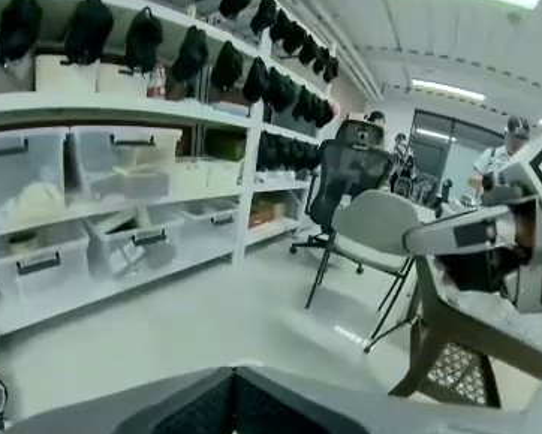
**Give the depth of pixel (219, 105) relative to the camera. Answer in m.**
1.147 metres

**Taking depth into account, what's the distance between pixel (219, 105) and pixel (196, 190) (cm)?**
47.5 centimetres

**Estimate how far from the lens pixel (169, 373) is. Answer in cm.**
70.8 centimetres

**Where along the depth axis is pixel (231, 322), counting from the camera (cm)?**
107.1 centimetres

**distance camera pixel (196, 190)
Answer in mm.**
1166 millimetres

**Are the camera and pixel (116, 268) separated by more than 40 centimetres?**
Yes

